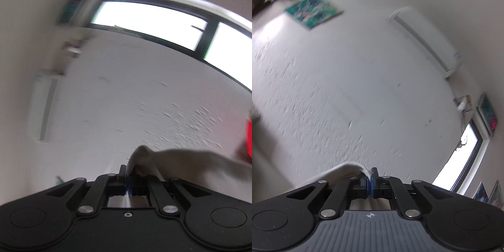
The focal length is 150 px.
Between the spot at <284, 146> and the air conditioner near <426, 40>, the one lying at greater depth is the air conditioner near <426, 40>.
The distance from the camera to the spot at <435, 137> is 117.9 cm.
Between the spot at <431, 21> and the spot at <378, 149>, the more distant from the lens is the spot at <431, 21>.
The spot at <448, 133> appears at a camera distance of 124.0 cm.
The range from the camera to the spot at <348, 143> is 95.4 cm.
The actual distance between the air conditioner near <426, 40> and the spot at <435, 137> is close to 97.8 cm.
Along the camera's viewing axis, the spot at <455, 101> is 132.8 cm out.
